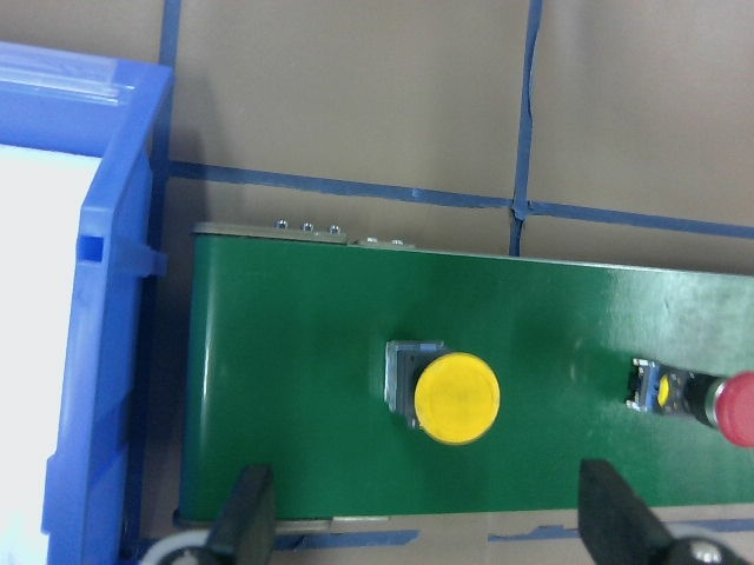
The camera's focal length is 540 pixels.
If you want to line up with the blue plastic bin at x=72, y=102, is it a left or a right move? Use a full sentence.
In the photo, the blue plastic bin at x=72, y=102 is found to the left of the gripper.

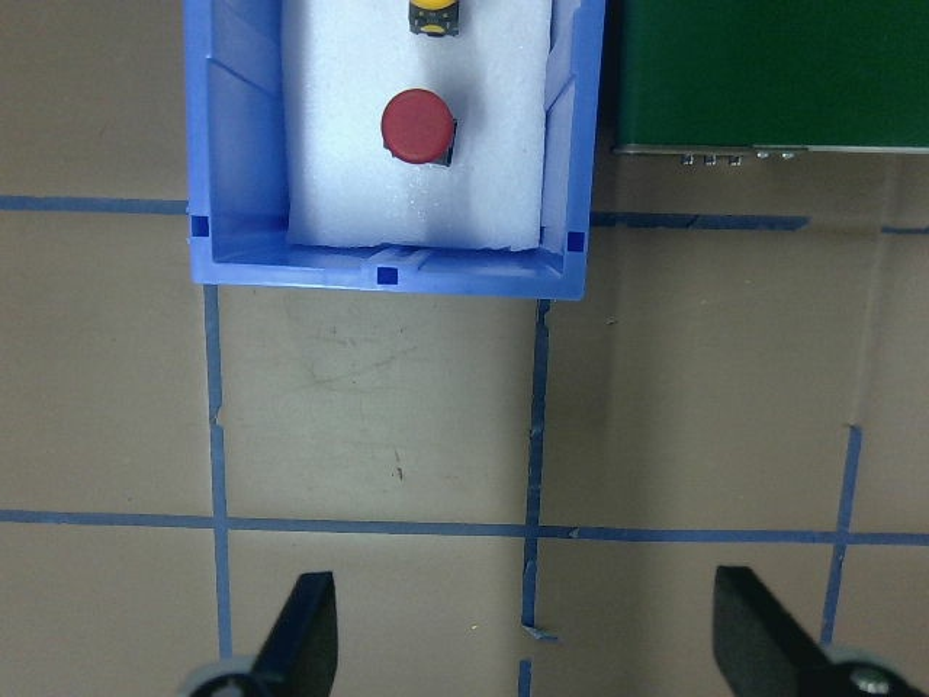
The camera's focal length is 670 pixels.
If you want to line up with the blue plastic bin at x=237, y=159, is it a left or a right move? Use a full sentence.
In the photo, the blue plastic bin at x=237, y=159 is found to the left of the gripper.

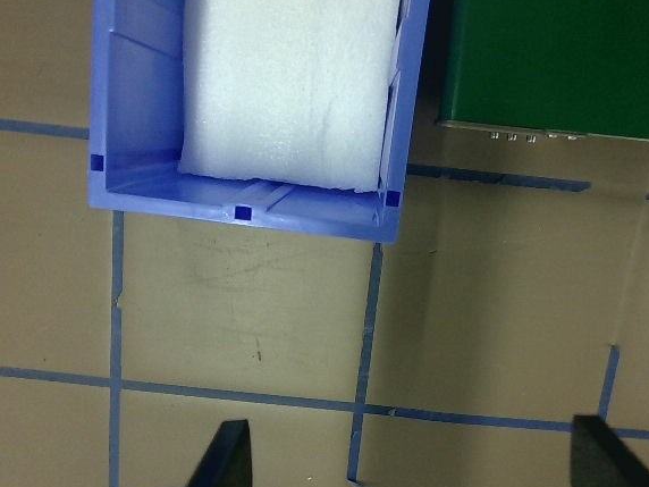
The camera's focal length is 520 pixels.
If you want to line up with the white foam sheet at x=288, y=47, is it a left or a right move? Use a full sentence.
In the photo, the white foam sheet at x=288, y=47 is found to the left of the gripper.

